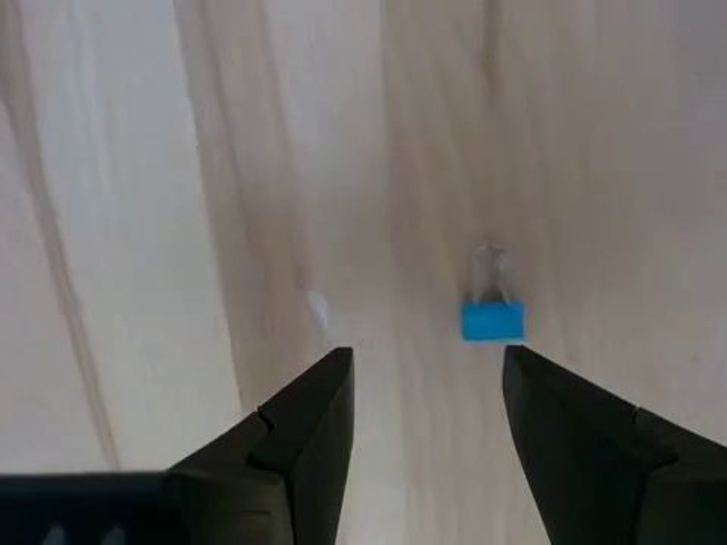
1. Can you tell how far the spot at x=603, y=407 is from the camera? (in inches) No need to be exact.
3 inches
2. Along the viewing direction, how far away is the spot at x=12, y=306? (in inches) No need to be exact.
6 inches
3. Guess how far the spot at x=161, y=315 is from the lens. (in inches) No need to be exact.
5 inches
4. How far away from the viewer does the spot at x=645, y=347 sit? (in inches) No need to be exact.
5 inches
